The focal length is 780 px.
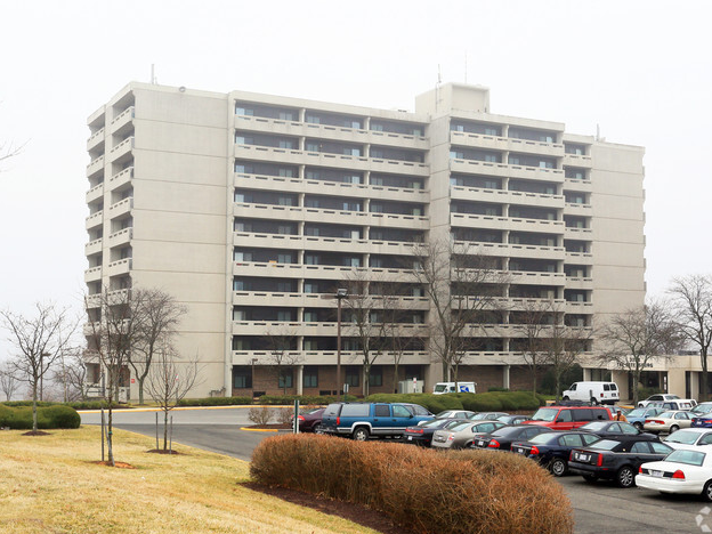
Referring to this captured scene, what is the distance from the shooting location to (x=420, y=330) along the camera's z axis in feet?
256

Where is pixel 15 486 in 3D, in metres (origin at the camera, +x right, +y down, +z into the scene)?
(-6.18, 3.99, 14.23)

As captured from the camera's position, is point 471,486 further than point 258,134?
No

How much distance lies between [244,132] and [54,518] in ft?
215

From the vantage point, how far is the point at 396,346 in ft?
255

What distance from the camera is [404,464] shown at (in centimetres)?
1565

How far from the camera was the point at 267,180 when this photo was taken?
74088 millimetres

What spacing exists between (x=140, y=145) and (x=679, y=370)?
53802mm

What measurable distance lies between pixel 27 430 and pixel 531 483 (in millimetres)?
26362

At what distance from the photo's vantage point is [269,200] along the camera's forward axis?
248ft

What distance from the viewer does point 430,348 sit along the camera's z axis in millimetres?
78293

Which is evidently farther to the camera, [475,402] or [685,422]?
[475,402]

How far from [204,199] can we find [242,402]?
2071 centimetres

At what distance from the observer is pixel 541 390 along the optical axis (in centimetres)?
7800

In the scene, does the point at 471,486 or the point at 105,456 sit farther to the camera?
the point at 105,456

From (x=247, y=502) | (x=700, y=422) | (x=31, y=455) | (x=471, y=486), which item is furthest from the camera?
(x=700, y=422)

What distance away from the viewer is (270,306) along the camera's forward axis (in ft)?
243

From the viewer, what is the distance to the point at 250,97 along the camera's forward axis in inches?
2936

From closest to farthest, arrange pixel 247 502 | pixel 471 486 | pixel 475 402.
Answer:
pixel 471 486 < pixel 247 502 < pixel 475 402

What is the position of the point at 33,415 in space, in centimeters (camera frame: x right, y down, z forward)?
(-1338, 618, 3254)

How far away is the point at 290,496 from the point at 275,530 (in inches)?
230

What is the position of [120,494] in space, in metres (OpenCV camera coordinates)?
(-4.28, 4.13, 14.22)

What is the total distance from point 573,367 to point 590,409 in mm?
44391
